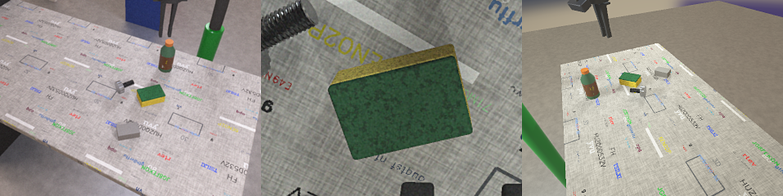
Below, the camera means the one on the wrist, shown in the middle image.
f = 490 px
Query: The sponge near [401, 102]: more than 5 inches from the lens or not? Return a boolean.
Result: True
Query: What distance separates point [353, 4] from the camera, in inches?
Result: Looks like 13.8 inches.
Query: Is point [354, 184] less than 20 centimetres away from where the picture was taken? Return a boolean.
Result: False
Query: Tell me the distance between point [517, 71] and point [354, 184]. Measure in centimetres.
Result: 15.9 centimetres or so.
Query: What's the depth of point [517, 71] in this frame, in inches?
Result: Approximately 14.1 inches.
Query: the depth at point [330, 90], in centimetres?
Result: Maybe 33.5 centimetres.
